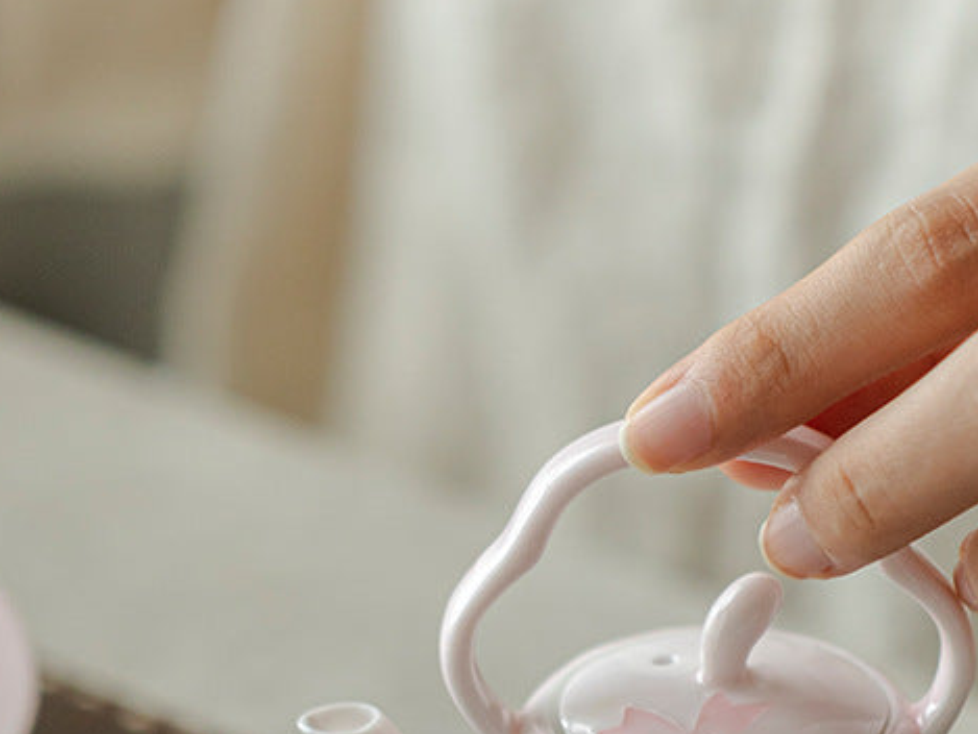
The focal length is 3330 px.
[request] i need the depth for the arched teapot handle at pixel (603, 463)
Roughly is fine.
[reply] It's roughly 39 centimeters from the lens.
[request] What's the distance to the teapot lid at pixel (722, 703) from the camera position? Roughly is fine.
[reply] The teapot lid at pixel (722, 703) sits about 41 centimeters away.
